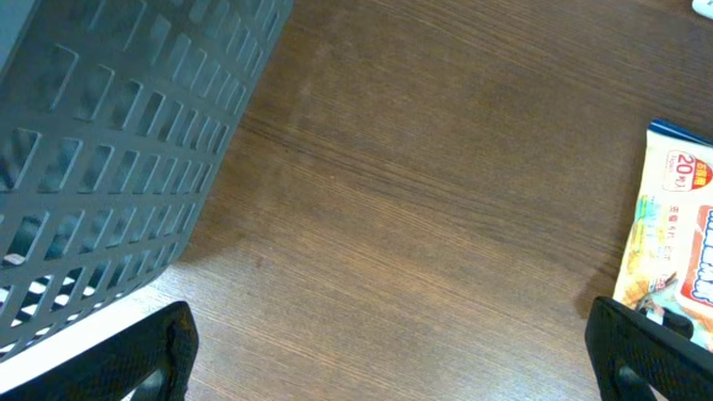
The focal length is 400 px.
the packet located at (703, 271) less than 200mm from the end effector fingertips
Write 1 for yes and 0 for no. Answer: 0
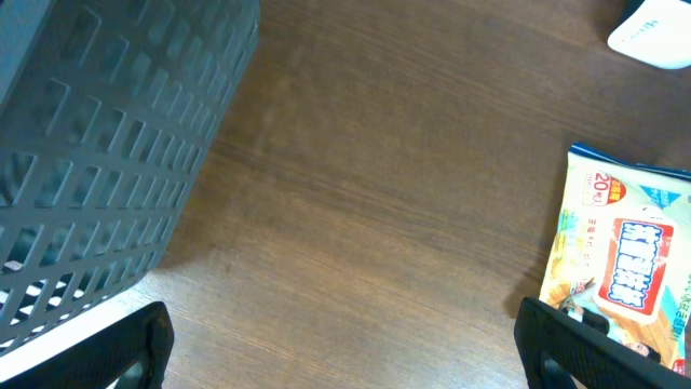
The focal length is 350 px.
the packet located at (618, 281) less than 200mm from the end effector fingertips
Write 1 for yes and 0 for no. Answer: 0
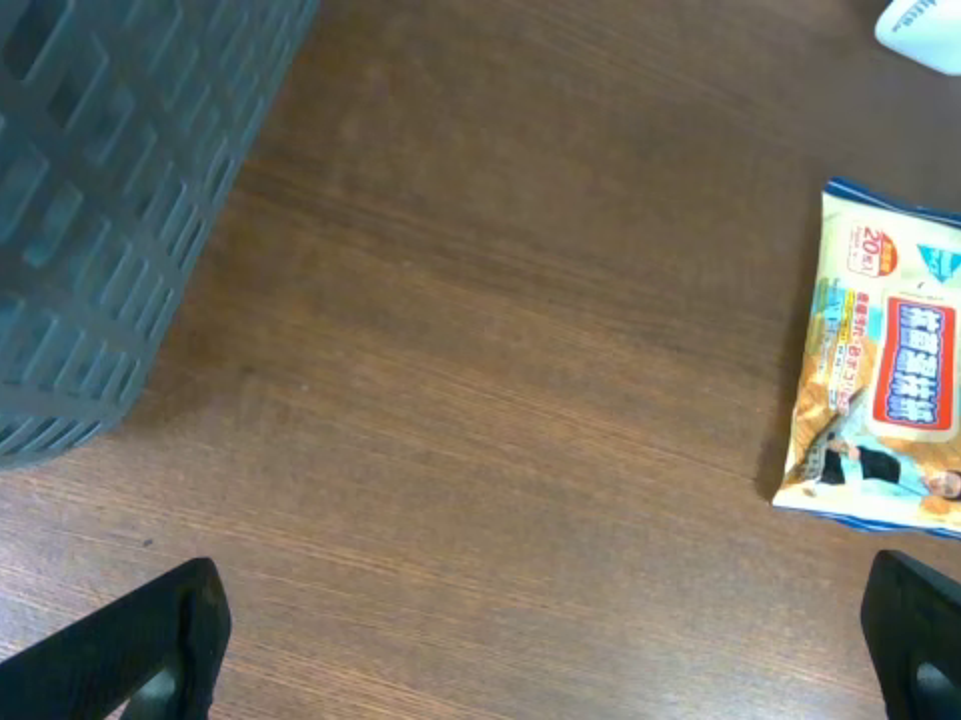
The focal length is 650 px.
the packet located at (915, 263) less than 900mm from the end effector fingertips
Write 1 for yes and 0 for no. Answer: 1
